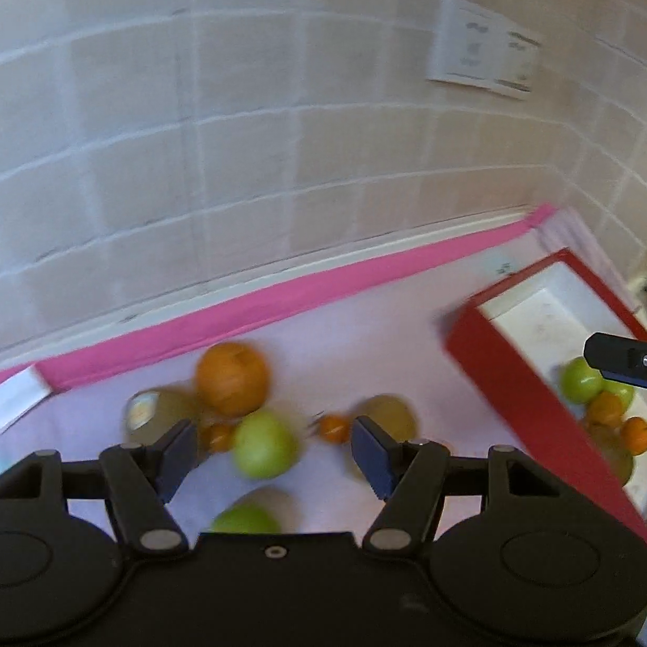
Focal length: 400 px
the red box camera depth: 0.272 metres
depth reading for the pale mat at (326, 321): 0.358 metres
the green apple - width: 0.044 metres
